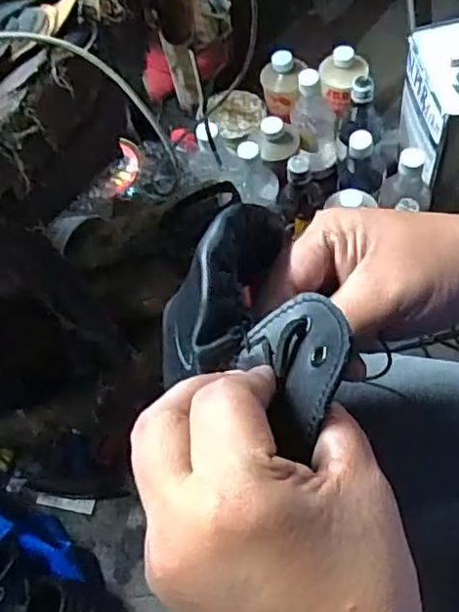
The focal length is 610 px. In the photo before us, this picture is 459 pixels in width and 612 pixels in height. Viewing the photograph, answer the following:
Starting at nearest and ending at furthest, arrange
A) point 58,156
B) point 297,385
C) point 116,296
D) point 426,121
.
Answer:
point 297,385 < point 58,156 < point 116,296 < point 426,121

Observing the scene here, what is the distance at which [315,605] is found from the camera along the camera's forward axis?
6.20 inches

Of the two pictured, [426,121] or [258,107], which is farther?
[258,107]

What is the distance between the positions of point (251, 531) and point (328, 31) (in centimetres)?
122.6

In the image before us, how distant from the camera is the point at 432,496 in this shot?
0.31m

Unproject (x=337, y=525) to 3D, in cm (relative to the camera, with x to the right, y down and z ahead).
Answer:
(3.1, 6.3, 16.7)

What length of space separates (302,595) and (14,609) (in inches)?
23.57

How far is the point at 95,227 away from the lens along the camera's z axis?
0.62 m

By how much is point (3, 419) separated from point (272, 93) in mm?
621

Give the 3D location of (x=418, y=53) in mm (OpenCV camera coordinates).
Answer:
(244, -321, 783)

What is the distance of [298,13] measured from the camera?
47.23 inches

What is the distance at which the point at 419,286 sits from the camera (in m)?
0.26

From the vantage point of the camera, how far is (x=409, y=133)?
2.921ft

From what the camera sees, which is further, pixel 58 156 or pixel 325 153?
pixel 325 153

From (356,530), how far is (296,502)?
2.2 centimetres

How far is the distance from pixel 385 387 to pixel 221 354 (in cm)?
14.2

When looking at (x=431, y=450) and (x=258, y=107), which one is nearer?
(x=431, y=450)

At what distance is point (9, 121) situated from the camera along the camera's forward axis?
1.141ft

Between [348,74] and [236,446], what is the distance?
85.2 cm

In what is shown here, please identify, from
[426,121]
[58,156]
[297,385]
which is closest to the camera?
[297,385]

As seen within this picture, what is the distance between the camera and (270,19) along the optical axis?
1193 mm

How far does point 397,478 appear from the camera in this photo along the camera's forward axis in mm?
318

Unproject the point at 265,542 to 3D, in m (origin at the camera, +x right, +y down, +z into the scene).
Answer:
(0.010, 0.063, 0.158)
